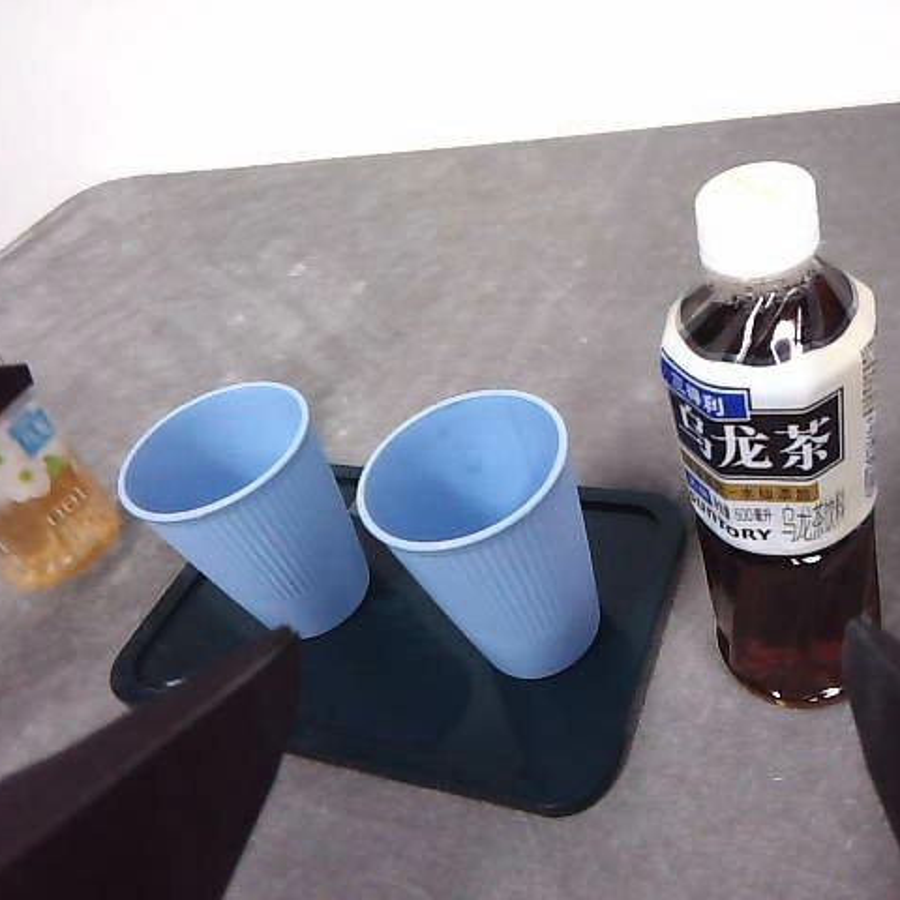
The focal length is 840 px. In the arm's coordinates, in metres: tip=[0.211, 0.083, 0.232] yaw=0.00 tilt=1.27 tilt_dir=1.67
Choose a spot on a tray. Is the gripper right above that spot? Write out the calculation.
Tray: at (520, 741)
Going straight down, the gripper lands: below the picture
Offset right in the picture ≈ -0.080 m
Offset up in the picture ≈ 0.115 m
Picture right, in the arm's axes = (cos(yaw), sin(yaw)) = (cos(0.00), sin(0.00)) = (1.000, 0.000)
Picture up, in the arm's axes = (-sin(yaw), cos(yaw)) = (0.000, 1.000)
Move = offset right × picture right + offset up × picture up = -0.080 × (1.000, 0.000) + 0.115 × (0.000, 1.000) = (-0.080, 0.115) m
Target = tip + move = (0.211, 0.083) + (-0.080, 0.115) = (0.131, 0.198) m
Distance to move = √((-0.080)² + 0.115²) = 0.140 m
Lined up (within 0.02 m)? 0.140 ≥ 0.02, so no
